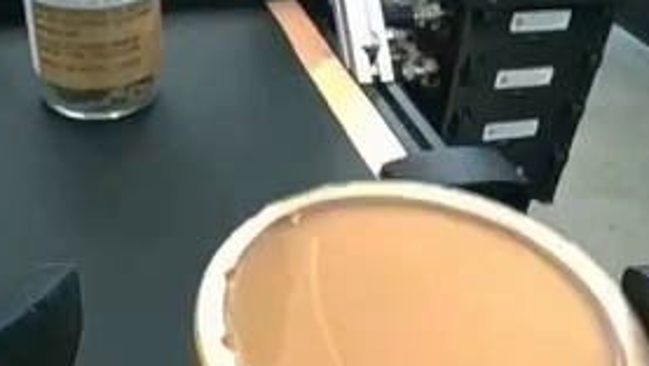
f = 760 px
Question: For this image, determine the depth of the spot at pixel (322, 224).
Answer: 4.4 inches.

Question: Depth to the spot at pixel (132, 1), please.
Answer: 12.3 inches.

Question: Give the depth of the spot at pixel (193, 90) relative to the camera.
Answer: 14.4 inches.

